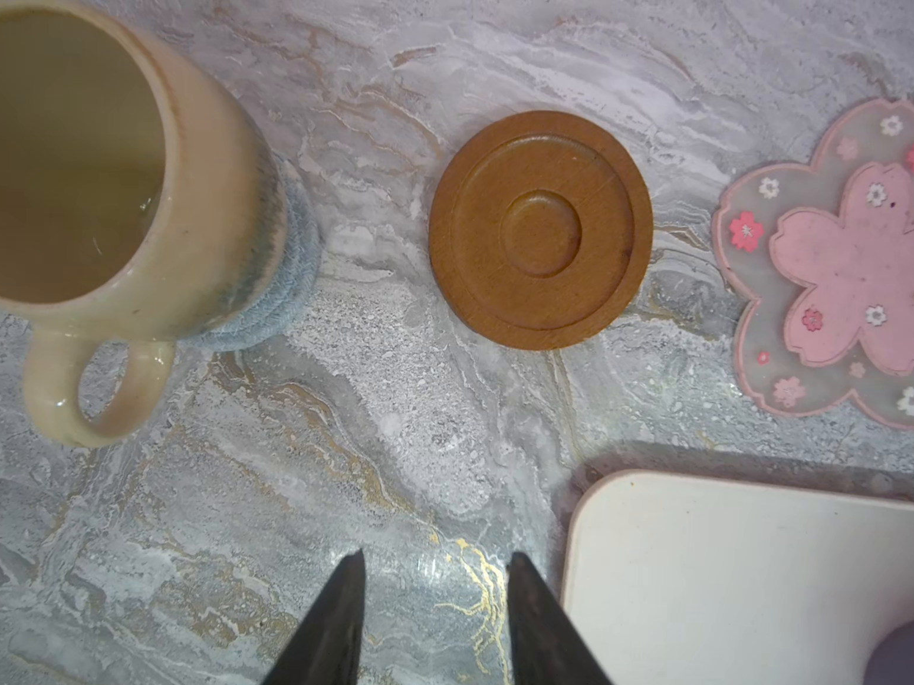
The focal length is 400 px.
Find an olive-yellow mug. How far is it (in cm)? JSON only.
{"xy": [40, 160], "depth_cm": 14.4}
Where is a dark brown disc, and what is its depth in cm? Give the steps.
Pixel: (541, 230)
Edges: (430, 230), (651, 230)
Size in the image = 651 - 430 = 221 px
True size ≈ 10.8 cm
Distance = focal length · true size / size in the image = 400 · 10.8 / 221 = 19.5 cm
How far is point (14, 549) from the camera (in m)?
0.22
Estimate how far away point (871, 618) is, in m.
0.21
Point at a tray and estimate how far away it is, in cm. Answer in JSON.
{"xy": [733, 582], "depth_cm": 20.8}
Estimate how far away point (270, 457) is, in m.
0.21
